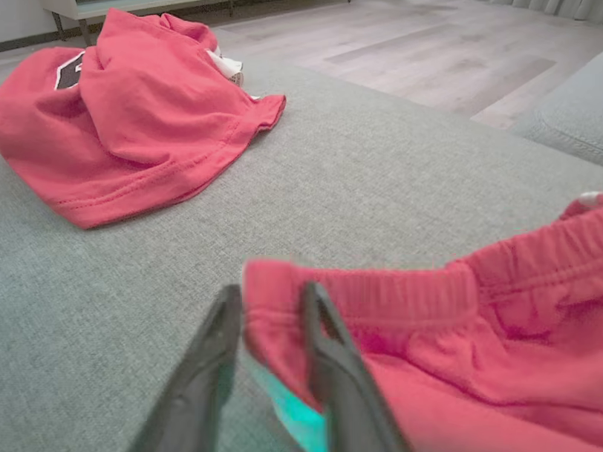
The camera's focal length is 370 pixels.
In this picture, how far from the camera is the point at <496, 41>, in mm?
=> 2138 mm
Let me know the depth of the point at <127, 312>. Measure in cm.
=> 14.8 cm
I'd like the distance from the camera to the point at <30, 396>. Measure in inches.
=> 4.8 in
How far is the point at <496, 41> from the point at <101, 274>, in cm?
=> 248.1 cm
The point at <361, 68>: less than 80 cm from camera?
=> Nope
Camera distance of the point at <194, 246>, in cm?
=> 17.7 cm
